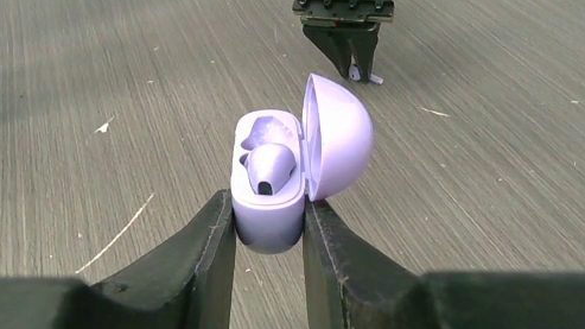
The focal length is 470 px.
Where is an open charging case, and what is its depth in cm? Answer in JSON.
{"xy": [338, 135], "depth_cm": 12.1}
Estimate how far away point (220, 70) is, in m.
0.46
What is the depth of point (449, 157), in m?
0.37
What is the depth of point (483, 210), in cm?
33.2
